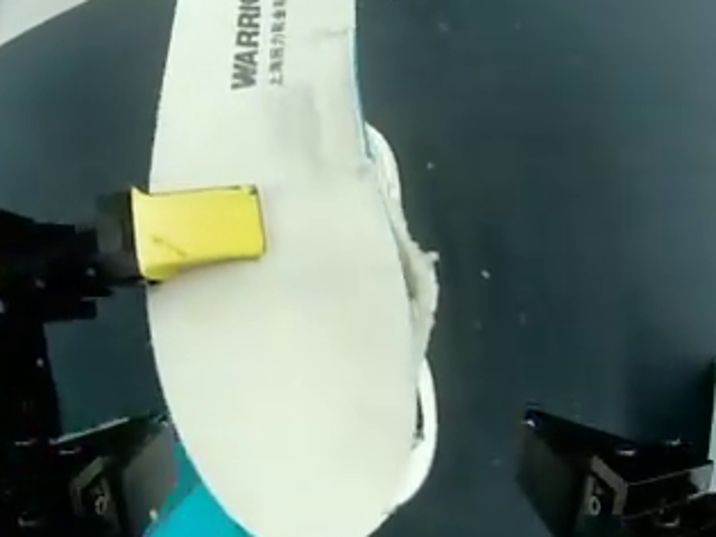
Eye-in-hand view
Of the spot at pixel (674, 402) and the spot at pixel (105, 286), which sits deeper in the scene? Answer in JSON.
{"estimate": "spot at pixel (674, 402)"}
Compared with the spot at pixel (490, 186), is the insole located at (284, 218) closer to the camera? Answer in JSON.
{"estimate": true}
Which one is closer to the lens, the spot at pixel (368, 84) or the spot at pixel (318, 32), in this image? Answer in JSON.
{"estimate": "spot at pixel (318, 32)"}
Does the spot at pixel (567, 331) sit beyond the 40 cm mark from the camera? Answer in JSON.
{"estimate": false}
